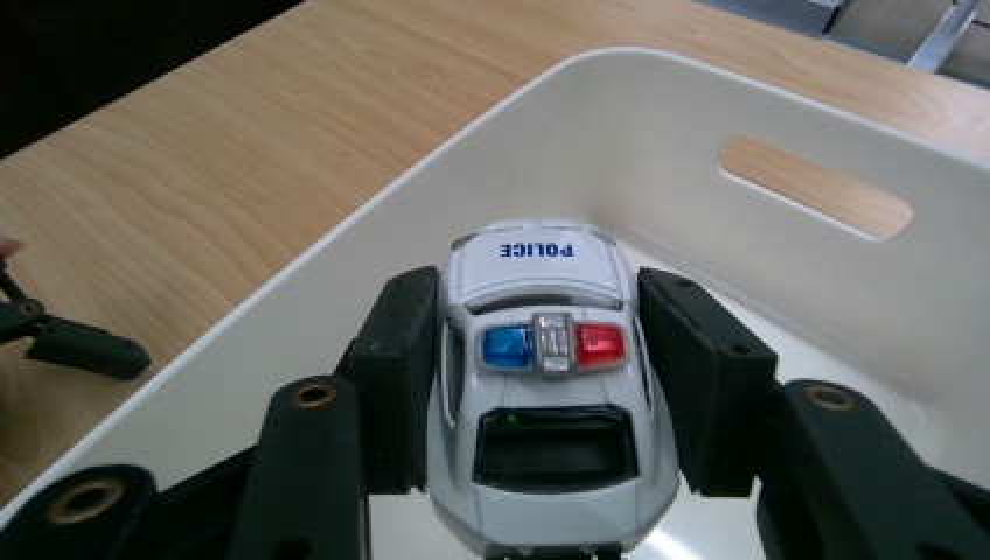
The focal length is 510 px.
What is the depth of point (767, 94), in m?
0.185
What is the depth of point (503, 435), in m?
0.079
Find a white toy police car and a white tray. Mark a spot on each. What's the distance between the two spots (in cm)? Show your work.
White toy police car: pixel (552, 449), depth ≈ 7.8 cm
White tray: pixel (591, 150), depth ≈ 23.4 cm
Gap across the image ≈ 9.4 cm
Depth gap = 23.4 − 7.8 = 15.6 cm
Distance = √(gap across the image² + depth gap²) = √(9.4² + 15.6²) = 18.2 cm
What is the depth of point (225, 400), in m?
0.144
